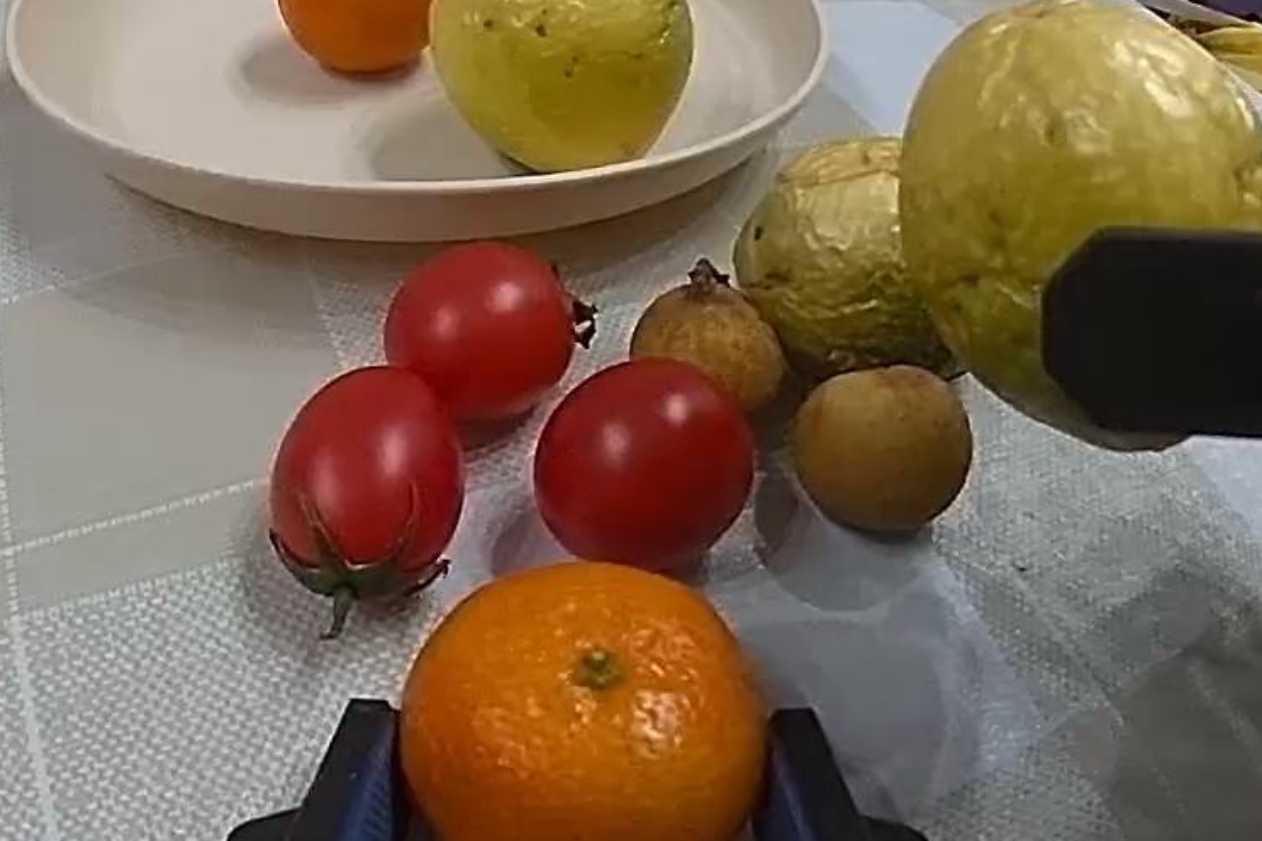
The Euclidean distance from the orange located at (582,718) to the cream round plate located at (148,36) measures 254 mm.
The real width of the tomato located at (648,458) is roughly 34 mm.
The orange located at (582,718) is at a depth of 106 mm.
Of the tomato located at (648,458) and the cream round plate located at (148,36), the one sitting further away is the cream round plate.
